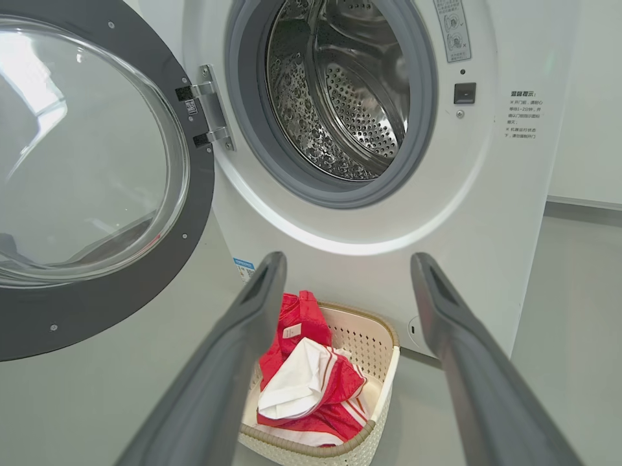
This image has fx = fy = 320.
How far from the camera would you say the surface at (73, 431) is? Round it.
Around 63cm.
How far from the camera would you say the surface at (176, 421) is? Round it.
Around 6cm.
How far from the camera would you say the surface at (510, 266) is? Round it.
Around 40cm.
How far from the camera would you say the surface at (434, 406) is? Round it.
Around 53cm.
